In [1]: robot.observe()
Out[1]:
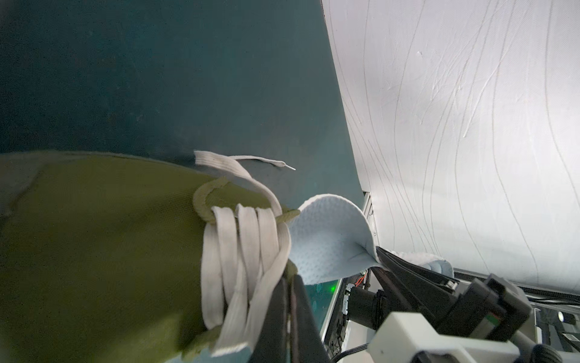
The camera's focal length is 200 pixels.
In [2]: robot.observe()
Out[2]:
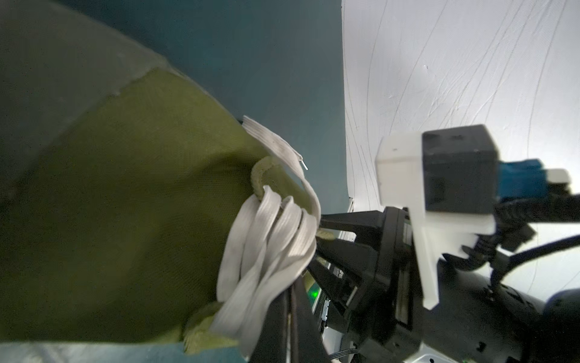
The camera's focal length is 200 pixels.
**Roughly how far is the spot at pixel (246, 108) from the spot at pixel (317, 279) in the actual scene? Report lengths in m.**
about 0.144 metres

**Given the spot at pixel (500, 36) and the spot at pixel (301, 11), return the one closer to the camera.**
the spot at pixel (301, 11)

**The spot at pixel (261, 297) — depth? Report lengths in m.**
about 0.084 metres

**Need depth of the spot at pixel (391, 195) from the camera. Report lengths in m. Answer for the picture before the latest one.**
about 0.597 metres

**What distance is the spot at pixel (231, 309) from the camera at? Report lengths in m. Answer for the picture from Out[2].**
about 0.088 metres

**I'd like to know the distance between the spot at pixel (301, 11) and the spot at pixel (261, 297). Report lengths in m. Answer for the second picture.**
about 0.268 metres

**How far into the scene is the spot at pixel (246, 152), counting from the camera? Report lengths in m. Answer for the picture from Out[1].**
about 0.222 metres

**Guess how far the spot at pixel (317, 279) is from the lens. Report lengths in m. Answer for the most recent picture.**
about 0.167 metres

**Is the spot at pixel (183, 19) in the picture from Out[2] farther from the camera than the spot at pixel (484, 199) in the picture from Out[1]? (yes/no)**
no

